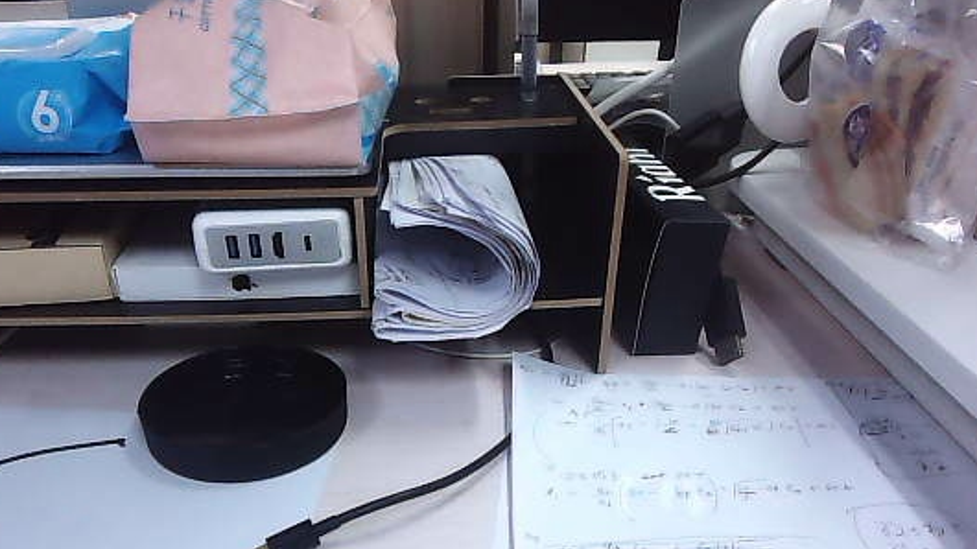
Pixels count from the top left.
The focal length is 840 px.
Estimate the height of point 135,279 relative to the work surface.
5.3cm
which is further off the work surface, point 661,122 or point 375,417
point 661,122
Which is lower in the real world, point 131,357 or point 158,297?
point 131,357
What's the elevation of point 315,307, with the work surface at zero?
3.9cm
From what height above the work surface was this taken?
23.4cm
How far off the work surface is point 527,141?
10.0cm
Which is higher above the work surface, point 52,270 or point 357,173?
point 357,173
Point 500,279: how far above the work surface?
6.5cm
